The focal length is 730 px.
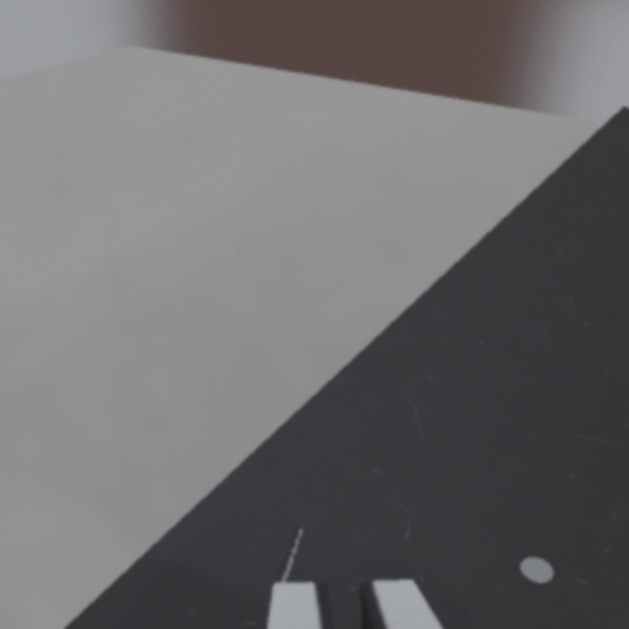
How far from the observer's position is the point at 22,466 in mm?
1779

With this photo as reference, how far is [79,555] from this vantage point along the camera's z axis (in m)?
1.547

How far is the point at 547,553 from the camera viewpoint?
471 millimetres

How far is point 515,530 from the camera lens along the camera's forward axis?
1.598 feet

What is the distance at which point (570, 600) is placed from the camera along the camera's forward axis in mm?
441

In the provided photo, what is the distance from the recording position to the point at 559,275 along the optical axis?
0.803 m

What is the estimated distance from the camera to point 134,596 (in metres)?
0.423

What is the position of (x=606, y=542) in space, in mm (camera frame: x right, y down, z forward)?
(189, 149, 482)

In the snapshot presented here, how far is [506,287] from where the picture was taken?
0.775m

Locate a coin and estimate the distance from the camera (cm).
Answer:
(536, 570), 45.6 cm
